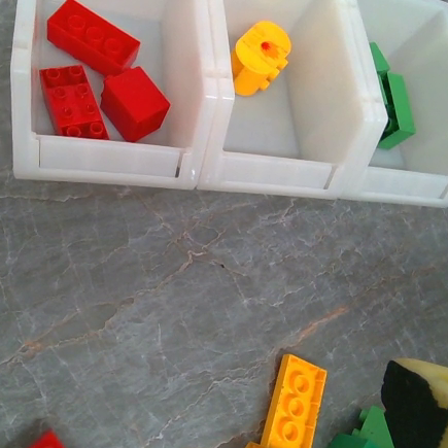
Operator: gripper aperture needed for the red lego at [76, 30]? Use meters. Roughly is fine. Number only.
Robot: 0.04
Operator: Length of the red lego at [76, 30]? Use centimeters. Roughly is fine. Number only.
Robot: 7
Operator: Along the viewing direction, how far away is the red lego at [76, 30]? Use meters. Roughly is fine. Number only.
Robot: 0.30
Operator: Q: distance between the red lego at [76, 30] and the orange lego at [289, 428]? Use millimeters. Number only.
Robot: 321
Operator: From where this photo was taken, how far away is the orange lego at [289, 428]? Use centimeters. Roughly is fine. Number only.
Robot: 27
